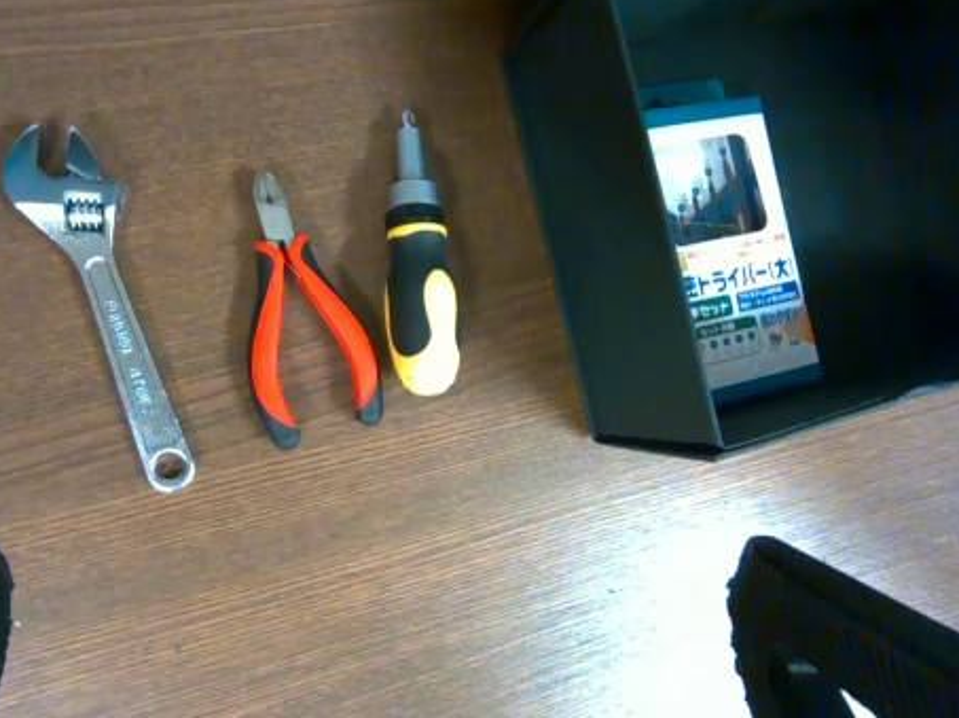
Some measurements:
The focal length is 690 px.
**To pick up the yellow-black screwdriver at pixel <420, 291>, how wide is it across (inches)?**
Around 0.9 in.

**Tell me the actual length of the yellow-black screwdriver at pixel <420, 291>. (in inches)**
Around 4.6 in.

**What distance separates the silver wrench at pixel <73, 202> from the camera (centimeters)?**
Around 25.9 cm.

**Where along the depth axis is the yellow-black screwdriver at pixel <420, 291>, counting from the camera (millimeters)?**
Around 268 mm.

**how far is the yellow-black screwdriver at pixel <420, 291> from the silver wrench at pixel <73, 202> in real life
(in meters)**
Around 0.136 m.

